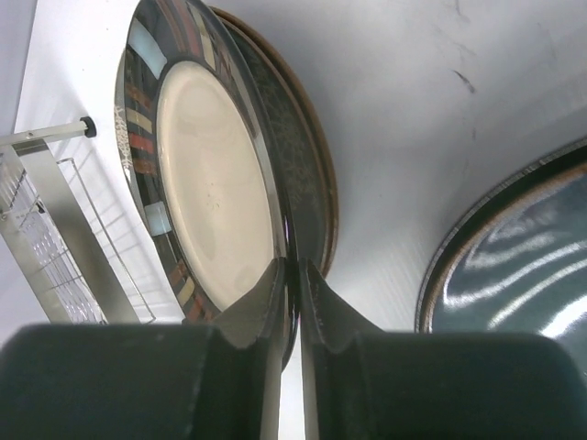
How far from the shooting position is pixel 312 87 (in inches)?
7.94

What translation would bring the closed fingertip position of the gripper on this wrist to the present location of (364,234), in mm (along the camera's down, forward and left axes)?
(-12, 68, -44)

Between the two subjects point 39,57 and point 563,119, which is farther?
point 39,57

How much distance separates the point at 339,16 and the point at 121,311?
361mm

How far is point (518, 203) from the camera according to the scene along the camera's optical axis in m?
0.127

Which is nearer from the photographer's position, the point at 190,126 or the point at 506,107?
the point at 506,107

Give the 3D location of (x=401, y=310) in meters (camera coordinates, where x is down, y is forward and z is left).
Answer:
(0.053, 0.222, -0.066)

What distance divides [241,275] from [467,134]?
0.167m

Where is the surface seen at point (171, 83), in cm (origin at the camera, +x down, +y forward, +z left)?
(-8.7, 21.9, 7.6)

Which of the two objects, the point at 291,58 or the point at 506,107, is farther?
the point at 291,58

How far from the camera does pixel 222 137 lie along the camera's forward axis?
0.702ft

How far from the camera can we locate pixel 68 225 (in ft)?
1.244

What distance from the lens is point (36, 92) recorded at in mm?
477

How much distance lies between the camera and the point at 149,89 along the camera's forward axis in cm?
23.1

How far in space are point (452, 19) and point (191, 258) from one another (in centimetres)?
23.5

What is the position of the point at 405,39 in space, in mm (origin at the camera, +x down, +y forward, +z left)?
(-84, 161, -51)

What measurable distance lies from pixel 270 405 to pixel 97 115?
1.359 feet

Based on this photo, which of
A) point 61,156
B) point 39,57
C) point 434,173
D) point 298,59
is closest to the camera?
point 434,173

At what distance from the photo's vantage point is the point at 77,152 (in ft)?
1.510

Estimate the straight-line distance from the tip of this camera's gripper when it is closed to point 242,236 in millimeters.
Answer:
97

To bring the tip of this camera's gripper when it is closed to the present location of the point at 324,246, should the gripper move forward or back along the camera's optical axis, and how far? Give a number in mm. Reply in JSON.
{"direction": "forward", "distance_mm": 22}

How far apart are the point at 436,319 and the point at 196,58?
0.180 metres

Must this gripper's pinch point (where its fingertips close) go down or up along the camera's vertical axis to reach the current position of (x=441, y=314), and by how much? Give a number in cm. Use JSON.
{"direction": "down", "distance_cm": 2.4}

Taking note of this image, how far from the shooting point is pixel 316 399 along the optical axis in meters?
0.056

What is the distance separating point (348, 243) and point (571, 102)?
0.132 meters

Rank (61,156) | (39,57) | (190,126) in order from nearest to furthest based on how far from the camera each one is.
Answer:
(190,126) < (39,57) < (61,156)

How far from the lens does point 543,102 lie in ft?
0.454
